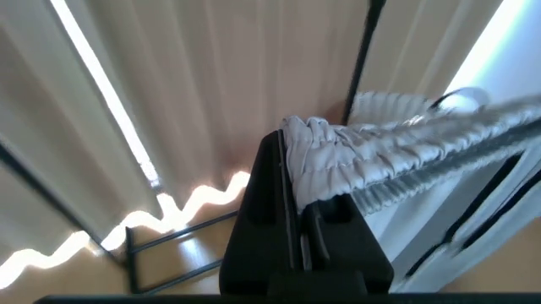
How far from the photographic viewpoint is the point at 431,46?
3.398 feet

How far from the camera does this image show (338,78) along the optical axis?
955 mm

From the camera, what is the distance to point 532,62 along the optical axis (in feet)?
3.38

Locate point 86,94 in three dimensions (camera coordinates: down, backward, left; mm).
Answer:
(-142, -676, 442)

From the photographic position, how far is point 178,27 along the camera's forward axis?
25.26 inches

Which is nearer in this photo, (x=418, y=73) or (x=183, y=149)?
(x=183, y=149)

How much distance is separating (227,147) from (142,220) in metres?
0.45

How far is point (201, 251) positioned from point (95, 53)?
733mm

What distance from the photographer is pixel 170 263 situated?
100.0 centimetres

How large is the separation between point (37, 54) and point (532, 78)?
1.58 m

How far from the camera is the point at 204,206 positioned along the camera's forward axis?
1131mm

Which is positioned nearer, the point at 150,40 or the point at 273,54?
the point at 150,40

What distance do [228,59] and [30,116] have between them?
1.653 ft

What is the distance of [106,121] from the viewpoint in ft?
2.43

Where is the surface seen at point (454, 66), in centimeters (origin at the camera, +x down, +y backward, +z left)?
(-37.2, -118.6, -81.3)

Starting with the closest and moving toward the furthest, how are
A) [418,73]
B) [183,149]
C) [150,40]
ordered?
1. [150,40]
2. [183,149]
3. [418,73]

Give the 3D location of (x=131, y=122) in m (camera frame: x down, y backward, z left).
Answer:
(-0.082, -0.776, 0.380)

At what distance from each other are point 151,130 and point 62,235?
54.6 centimetres

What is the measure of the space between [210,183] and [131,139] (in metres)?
0.37

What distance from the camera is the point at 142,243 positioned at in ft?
3.40

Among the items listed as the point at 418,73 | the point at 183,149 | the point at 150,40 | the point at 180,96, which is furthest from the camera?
the point at 418,73

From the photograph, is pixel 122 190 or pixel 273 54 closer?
pixel 273 54

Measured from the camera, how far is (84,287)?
0.94 meters
